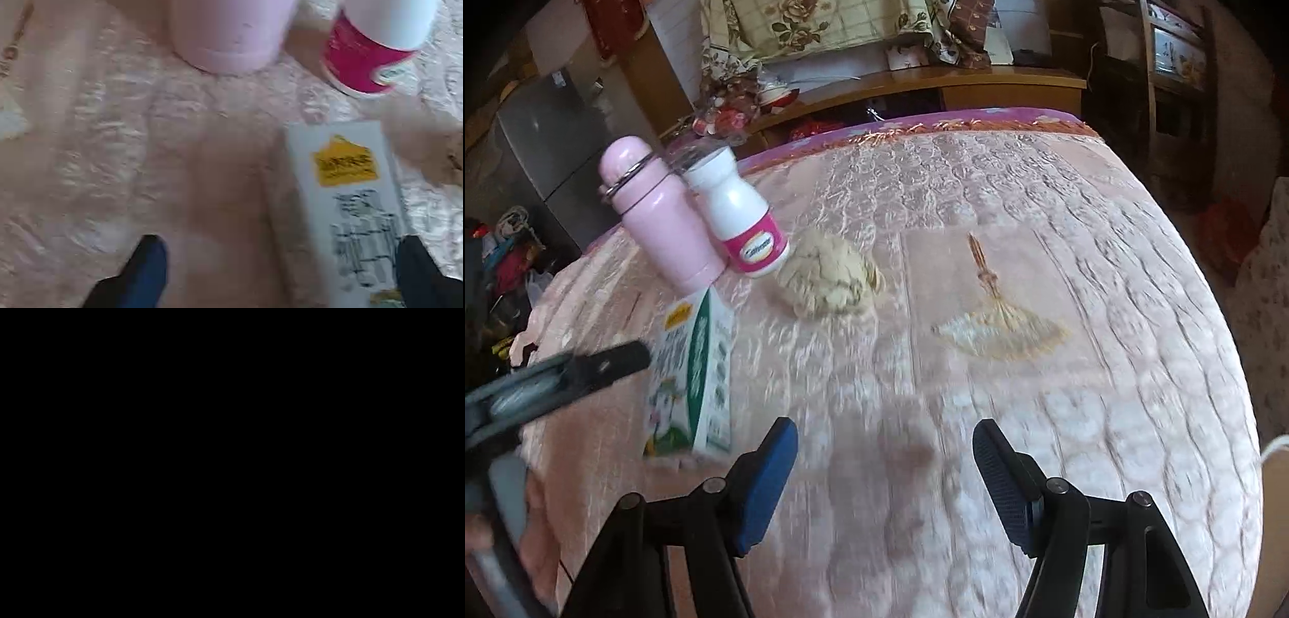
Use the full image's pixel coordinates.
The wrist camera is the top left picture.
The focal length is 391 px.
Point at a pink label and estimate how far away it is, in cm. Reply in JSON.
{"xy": [364, 55], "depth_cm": 19.4}
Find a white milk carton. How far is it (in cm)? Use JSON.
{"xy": [352, 264], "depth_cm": 13.3}
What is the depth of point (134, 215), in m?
0.162
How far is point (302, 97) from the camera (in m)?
0.214
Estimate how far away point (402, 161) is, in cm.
20.8
